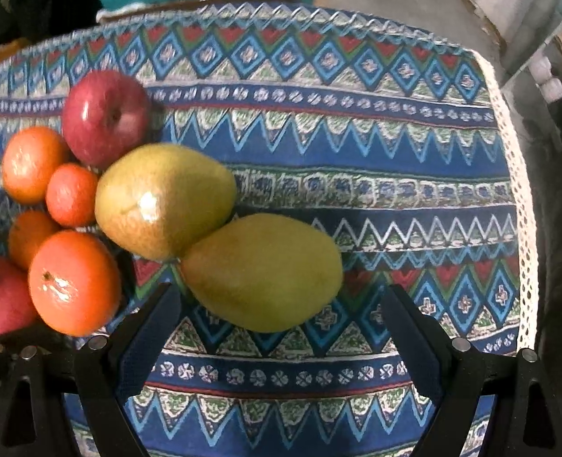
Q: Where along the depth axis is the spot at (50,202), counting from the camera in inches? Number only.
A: 5.4
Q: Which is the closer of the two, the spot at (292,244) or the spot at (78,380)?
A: spot at (78,380)
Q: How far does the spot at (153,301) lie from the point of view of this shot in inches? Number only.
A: 3.7
